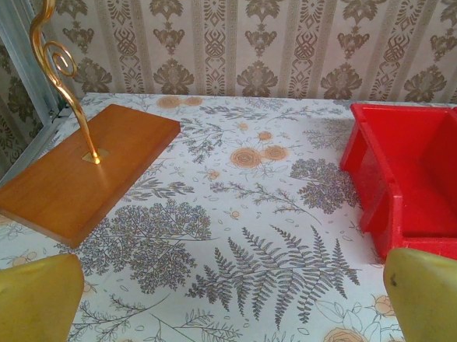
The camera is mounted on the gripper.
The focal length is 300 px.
Direction to move the gripper sideways, toward the red tray at (408, 157): right.
the way the wooden board at (64, 193) has to move sideways to be horizontally centred in the shot: right.
